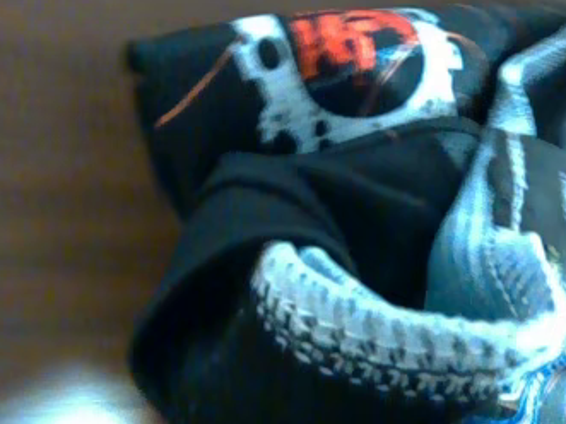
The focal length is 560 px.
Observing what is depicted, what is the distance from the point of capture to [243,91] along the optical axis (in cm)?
9.0

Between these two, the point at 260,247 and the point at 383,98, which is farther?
the point at 383,98

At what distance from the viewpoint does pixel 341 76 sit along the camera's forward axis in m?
0.095

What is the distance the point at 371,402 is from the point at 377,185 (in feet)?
0.136

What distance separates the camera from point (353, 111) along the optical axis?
0.096 m

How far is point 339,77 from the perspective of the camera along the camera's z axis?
0.095m

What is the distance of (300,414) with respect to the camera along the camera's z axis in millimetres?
62

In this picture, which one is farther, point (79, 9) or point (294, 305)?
point (79, 9)

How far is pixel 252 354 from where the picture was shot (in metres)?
0.063

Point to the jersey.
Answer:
[320, 69]

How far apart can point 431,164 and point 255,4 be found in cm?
4.5

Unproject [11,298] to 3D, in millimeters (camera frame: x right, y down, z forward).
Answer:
(-41, 13, 92)

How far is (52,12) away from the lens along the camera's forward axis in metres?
0.088

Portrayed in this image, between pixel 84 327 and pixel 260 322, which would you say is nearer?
pixel 260 322

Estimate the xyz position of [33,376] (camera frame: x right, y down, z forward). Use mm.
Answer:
(-39, 26, 96)

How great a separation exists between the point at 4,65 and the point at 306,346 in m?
0.062

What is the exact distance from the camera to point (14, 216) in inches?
3.56
